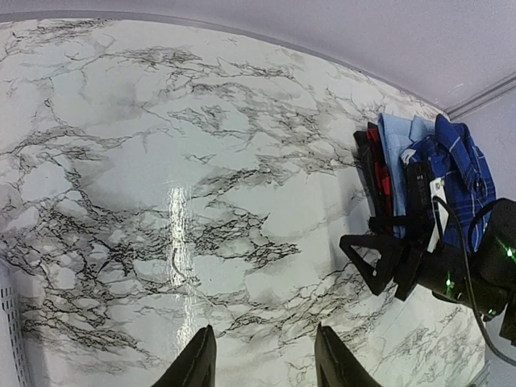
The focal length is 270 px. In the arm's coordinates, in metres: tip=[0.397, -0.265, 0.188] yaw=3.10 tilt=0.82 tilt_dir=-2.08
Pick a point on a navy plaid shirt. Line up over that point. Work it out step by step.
Navy plaid shirt: pixel (457, 160)
Where the gripper would land: (189, 299)
Gap right in the picture ≈ 0.328 m
Gap up in the picture ≈ 0.159 m
Picture right, in the arm's axes = (cos(yaw), sin(yaw)) = (cos(3.10), sin(3.10)) = (-0.999, 0.042)
Picture up, in the arm's axes = (-sin(yaw), cos(yaw)) = (-0.042, -0.999)
Move = gap right × picture right + gap up × picture up = 0.328 × (-0.999, 0.042) + 0.159 × (-0.042, -0.999) = (-0.334, -0.145) m
Goal = tip + move = (0.397, -0.265) + (-0.334, -0.145) = (0.063, -0.410) m
Distance to move = √((-0.334)² + (-0.145)²) = 0.364 m
Lined up before the move (within 0.02 m)? 0.364 ≥ 0.02, so no
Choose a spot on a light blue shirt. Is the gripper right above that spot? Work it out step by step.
Light blue shirt: pixel (400, 133)
Where the gripper would land: (189, 299)
Gap right in the picture ≈ 0.280 m
Gap up in the picture ≈ 0.216 m
Picture right, in the arm's axes = (cos(yaw), sin(yaw)) = (cos(3.10), sin(3.10)) = (-0.999, 0.042)
Picture up, in the arm's axes = (-sin(yaw), cos(yaw)) = (-0.042, -0.999)
Move = gap right × picture right + gap up × picture up = 0.280 × (-0.999, 0.042) + 0.216 × (-0.042, -0.999) = (-0.289, -0.204) m
Goal = tip + move = (0.397, -0.265) + (-0.289, -0.204) = (0.108, -0.469) m
Distance to move = √((-0.289)² + (-0.204)²) = 0.354 m
Lined up (within 0.02 m)? 0.354 ≥ 0.02, so no
